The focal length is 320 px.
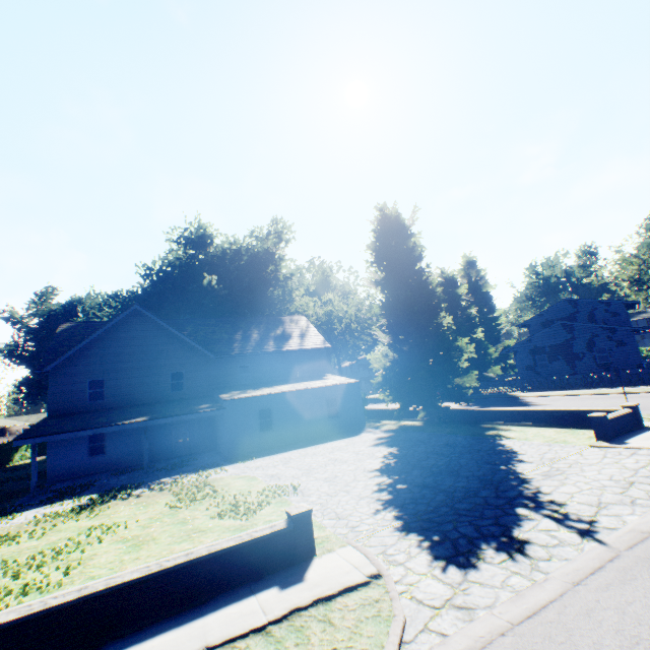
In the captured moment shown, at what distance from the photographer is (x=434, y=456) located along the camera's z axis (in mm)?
13203

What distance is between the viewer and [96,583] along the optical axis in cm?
515

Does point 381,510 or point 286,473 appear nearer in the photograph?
point 381,510

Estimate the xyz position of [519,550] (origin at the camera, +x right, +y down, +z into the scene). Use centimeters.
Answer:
(346, 402, 578)

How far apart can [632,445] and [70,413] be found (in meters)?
28.4

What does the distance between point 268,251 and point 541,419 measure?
114 feet

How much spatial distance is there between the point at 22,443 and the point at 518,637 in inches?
839

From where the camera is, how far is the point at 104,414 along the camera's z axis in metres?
20.2

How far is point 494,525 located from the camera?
22.1 feet

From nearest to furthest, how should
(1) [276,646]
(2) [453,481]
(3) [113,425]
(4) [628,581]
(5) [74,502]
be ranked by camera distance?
(1) [276,646] → (4) [628,581] → (2) [453,481] → (5) [74,502] → (3) [113,425]

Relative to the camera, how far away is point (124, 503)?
12.8 m

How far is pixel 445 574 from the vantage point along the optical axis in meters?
5.41

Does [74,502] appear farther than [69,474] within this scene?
No

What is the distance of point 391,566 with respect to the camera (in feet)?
19.2

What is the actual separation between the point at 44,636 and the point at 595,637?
24.2ft

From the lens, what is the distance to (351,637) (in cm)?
428

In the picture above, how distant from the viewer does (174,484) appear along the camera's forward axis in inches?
577

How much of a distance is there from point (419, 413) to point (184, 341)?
18466mm

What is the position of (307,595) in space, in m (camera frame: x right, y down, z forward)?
(-0.29, 4.40, 5.28)

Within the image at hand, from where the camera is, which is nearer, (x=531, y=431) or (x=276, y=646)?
(x=276, y=646)

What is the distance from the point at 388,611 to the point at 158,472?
680 inches

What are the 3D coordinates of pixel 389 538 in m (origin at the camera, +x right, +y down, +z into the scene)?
(1.37, 4.55, 6.91)

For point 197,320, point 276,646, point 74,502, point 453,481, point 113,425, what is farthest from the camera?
point 197,320
